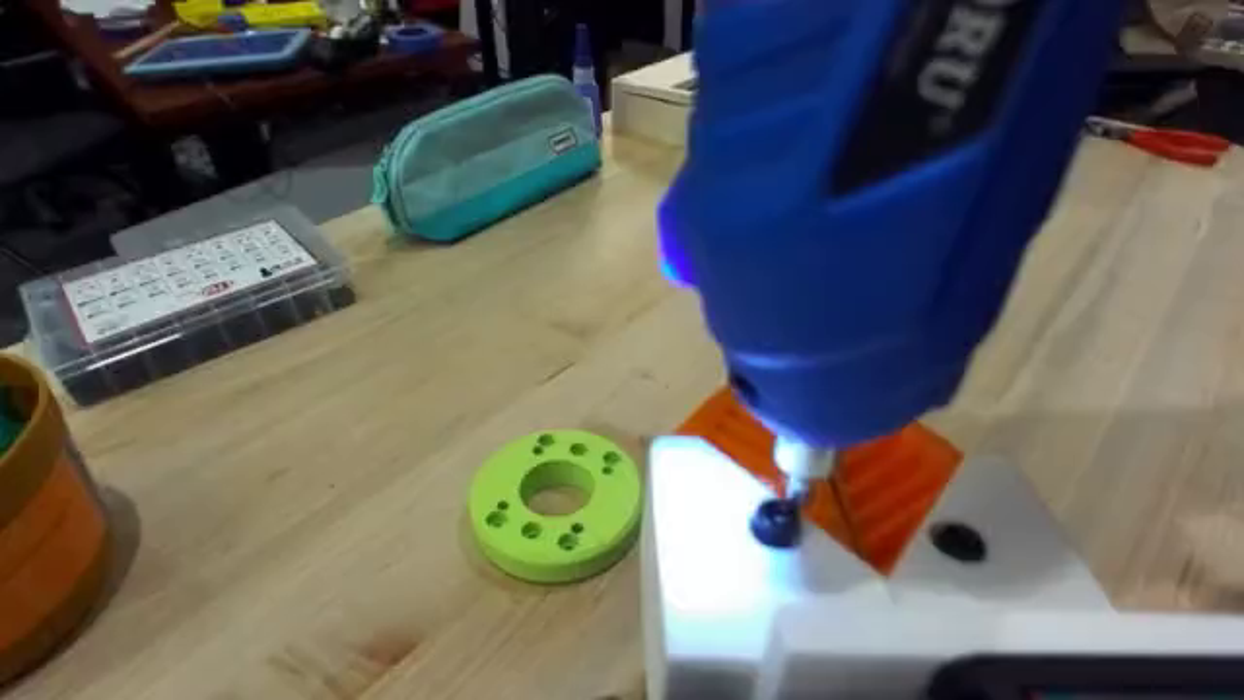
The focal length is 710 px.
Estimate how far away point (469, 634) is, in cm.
32.0
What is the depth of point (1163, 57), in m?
0.87
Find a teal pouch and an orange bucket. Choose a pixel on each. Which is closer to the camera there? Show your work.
Teal pouch: at (498, 148), depth: about 63.5 cm
Orange bucket: at (53, 524), depth: about 29.7 cm
Depths: 29.7 < 63.5
Closer: orange bucket
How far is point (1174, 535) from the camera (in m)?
0.36
